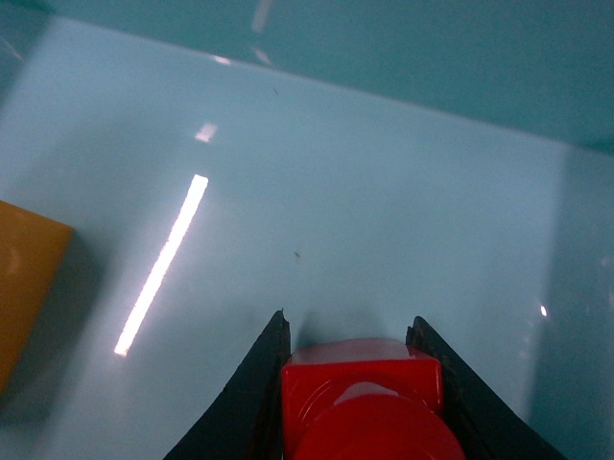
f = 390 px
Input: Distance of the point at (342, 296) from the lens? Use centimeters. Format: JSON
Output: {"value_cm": 11.7}
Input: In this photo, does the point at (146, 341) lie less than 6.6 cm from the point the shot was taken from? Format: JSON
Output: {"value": false}
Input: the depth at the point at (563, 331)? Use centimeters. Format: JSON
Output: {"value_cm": 11.5}
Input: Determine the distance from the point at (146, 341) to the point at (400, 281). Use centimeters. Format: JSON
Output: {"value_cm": 8.0}
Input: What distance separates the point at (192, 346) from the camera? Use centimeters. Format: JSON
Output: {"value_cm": 11.6}
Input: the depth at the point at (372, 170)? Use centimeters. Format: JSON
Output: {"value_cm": 12.5}
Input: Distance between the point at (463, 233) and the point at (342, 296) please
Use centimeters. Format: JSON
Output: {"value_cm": 4.3}
